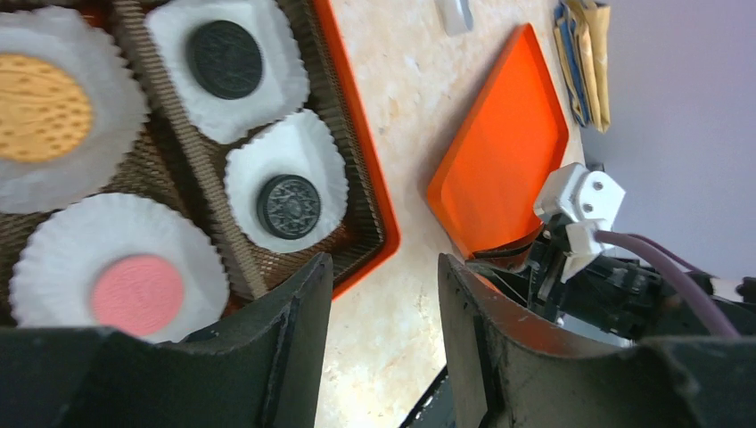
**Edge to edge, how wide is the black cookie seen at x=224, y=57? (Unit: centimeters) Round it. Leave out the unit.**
4

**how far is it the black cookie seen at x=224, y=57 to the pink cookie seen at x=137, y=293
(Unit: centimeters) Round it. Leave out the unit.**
15

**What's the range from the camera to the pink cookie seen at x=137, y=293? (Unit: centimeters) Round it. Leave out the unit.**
21

